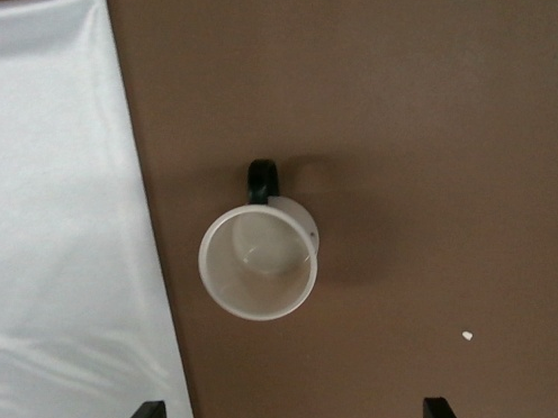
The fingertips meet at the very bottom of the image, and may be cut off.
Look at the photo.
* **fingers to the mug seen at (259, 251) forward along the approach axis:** 27.2 centimetres
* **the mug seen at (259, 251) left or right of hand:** left
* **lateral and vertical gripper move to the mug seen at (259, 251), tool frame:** 5.2 centimetres left, 2.5 centimetres up
